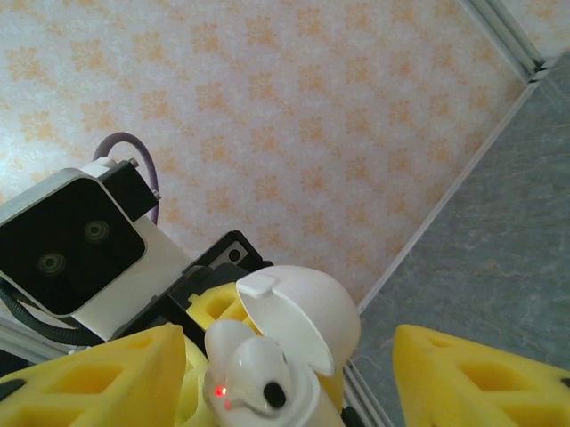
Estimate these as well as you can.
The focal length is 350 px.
spatial distance the case seen at (307, 405) to the surface at (86, 94):
25.4 in
spatial distance the surface at (466, 119) to the surface at (110, 74):
27.5 in
spatial distance the surface at (270, 340) to the surface at (36, 50):
26.3 in
spatial distance the surface at (175, 235) to the surface at (273, 31):
16.2 in
measured depth of the case seen at (307, 405):
2.8 in
estimated depth of the surface at (270, 340):
3.1 in
